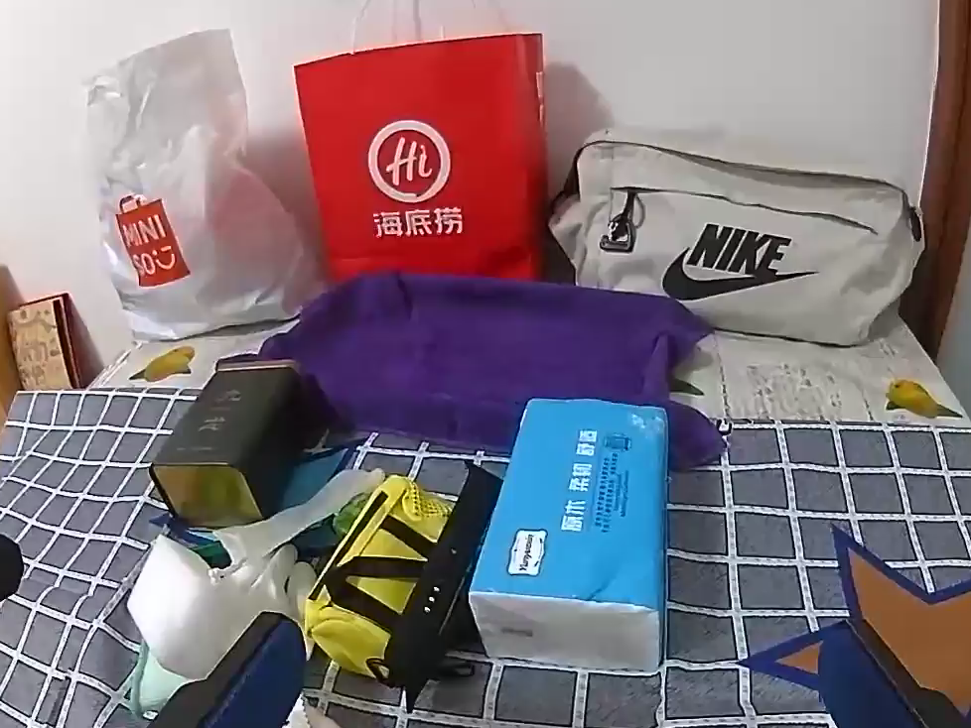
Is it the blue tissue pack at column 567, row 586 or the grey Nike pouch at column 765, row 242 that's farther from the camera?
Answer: The grey Nike pouch.
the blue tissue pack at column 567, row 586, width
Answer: About 87 millimetres.
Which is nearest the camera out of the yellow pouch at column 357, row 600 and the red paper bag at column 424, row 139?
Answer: The yellow pouch.
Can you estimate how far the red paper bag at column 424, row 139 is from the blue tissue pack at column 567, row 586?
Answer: About 452 millimetres.
